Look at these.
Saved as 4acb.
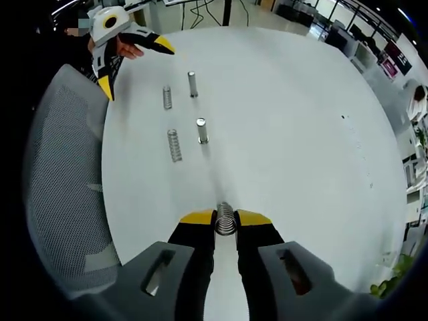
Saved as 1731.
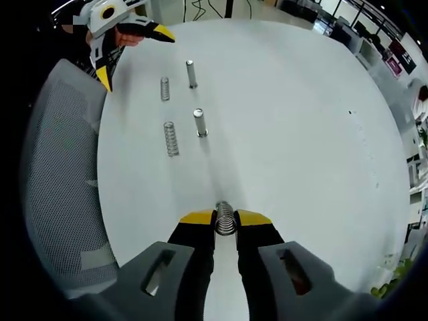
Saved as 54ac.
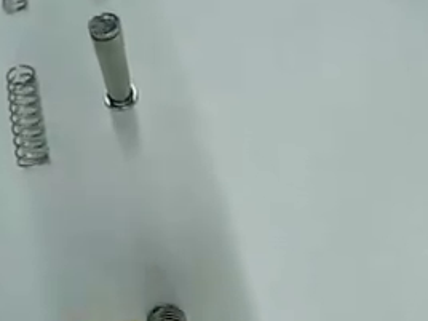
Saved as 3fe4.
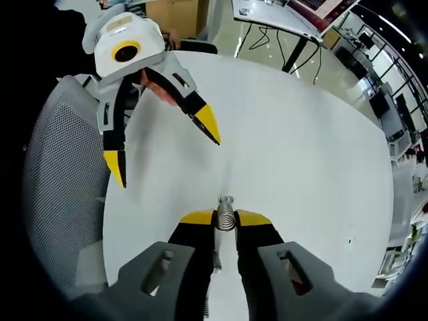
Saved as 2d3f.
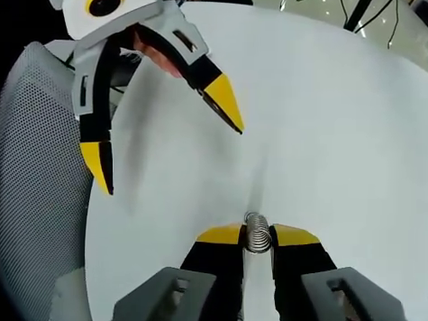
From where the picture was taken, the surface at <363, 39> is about 25.0 cm away.
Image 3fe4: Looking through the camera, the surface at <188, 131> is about 25.8 cm away.
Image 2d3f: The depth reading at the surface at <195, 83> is 13.4 cm.
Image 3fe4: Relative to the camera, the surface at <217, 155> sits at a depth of 24.8 cm.
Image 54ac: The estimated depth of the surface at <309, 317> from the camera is 14.4 cm.
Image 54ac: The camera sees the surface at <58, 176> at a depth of 14.6 cm.
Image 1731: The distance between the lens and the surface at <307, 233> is 16.6 cm.
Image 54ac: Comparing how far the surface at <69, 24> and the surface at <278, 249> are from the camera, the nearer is the surface at <278, 249>.
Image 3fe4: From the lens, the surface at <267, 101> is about 30.9 cm away.
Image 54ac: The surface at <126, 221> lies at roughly 14.5 cm from the camera.
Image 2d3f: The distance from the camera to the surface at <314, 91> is 23.4 cm.
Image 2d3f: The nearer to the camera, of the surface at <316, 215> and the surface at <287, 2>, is the surface at <316, 215>.
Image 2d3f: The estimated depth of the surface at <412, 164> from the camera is 18.7 cm.
